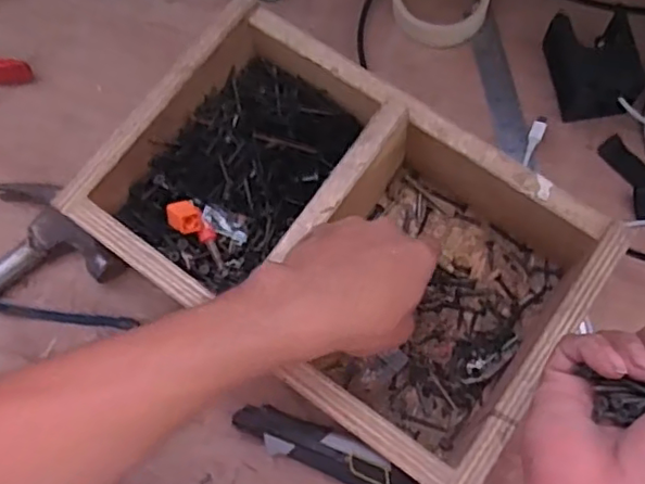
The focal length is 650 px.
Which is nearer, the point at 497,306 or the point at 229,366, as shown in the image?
the point at 229,366

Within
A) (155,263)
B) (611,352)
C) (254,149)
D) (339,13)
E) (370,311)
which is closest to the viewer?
(611,352)

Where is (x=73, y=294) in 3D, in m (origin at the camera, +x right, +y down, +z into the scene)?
(-0.210, 0.044, 0.565)

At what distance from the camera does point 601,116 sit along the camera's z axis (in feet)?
1.836

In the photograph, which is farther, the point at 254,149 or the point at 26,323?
the point at 26,323

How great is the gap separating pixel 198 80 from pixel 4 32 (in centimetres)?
27.5

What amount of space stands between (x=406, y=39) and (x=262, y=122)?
180mm

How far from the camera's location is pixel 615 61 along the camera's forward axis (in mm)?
529

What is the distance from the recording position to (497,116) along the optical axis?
577 mm

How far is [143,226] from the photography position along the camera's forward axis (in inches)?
19.75

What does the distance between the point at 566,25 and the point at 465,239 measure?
20.8cm

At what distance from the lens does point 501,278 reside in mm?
513

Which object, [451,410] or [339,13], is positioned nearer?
[451,410]

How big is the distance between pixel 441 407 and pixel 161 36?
428 mm

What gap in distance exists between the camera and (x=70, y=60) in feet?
2.056

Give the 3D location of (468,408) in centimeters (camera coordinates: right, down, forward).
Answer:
(11.0, 12.5, 48.6)

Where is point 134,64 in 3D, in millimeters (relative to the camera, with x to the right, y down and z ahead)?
(-177, -168, 621)

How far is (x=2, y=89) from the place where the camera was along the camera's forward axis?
625 mm

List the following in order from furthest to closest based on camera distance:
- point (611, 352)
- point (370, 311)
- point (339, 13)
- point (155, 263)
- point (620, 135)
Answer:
point (339, 13) → point (620, 135) → point (155, 263) → point (370, 311) → point (611, 352)

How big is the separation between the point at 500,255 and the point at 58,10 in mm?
486

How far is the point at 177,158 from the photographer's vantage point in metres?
0.507

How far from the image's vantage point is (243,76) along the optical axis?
0.532 meters

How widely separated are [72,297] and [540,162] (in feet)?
1.382
